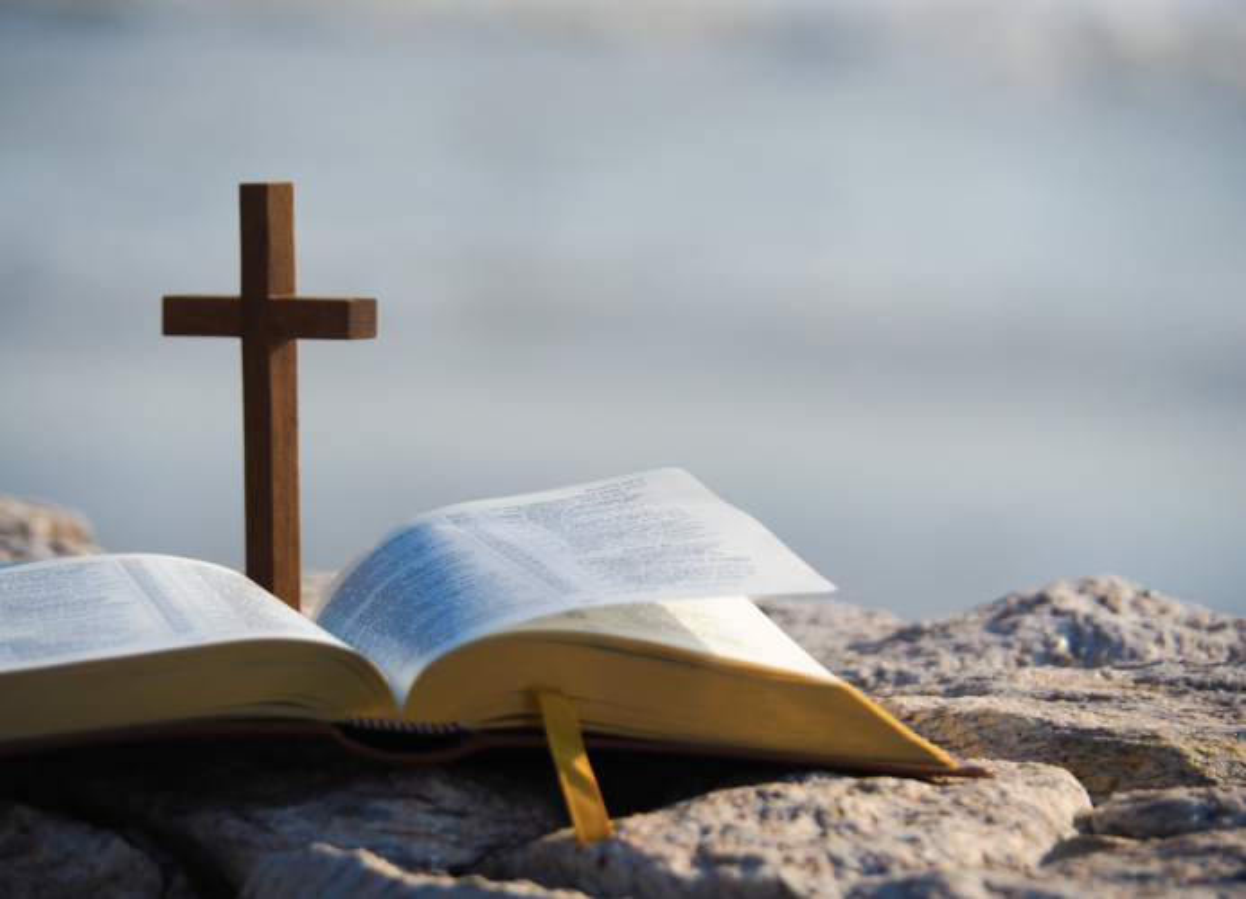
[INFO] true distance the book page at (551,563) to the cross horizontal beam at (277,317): 164 millimetres
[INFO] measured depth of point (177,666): 380 millimetres
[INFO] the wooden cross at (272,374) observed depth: 535 millimetres
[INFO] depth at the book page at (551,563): 421 millimetres
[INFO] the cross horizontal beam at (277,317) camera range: 538 millimetres
